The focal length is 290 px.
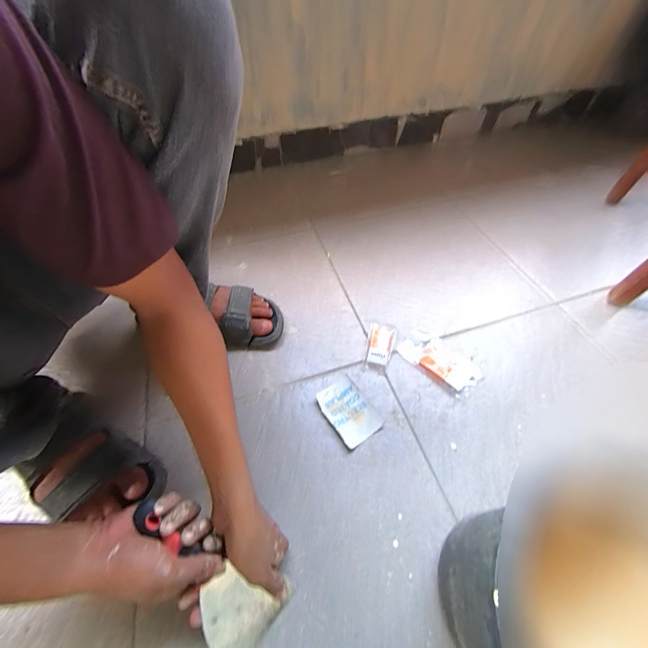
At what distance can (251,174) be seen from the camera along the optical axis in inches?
35.79

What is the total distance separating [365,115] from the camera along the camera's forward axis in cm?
90.1

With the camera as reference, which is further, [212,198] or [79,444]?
[79,444]

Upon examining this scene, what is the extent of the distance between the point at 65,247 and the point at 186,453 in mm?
349

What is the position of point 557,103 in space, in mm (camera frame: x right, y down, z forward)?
(830, -786, 1018)

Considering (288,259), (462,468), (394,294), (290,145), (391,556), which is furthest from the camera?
(290,145)

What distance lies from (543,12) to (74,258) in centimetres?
164.8

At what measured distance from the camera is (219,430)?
0.990ft

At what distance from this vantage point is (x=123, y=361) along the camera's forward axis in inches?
20.61

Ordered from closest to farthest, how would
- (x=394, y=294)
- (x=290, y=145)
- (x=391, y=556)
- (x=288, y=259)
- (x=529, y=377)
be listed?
(x=391, y=556) → (x=529, y=377) → (x=394, y=294) → (x=288, y=259) → (x=290, y=145)

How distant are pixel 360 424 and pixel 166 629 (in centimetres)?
32.4

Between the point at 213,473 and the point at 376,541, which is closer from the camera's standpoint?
the point at 213,473

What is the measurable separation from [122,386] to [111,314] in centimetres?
16.9

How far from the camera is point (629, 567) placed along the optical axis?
1.059 feet

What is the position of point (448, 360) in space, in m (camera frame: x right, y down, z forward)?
(0.218, 0.064, 0.502)

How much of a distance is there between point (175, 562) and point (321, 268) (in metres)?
0.539

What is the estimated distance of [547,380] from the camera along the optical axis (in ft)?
1.599

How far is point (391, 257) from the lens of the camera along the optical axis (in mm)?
673

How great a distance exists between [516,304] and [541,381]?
0.172 meters

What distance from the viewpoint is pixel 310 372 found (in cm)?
50.8

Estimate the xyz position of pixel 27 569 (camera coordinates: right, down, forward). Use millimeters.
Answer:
(-254, 210, 245)

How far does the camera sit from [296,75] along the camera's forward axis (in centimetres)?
78.2
